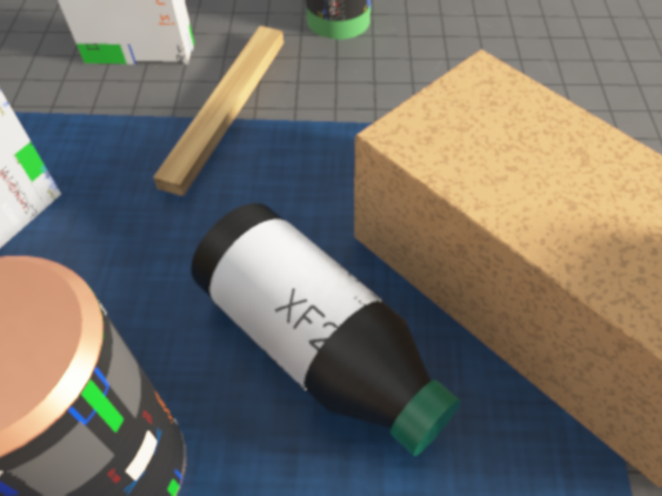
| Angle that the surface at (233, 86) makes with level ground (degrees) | 1 degree |
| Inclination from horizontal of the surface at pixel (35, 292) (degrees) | 0 degrees |
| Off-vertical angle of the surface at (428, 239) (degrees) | 0 degrees |
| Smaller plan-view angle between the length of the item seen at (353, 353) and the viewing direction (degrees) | 42 degrees |
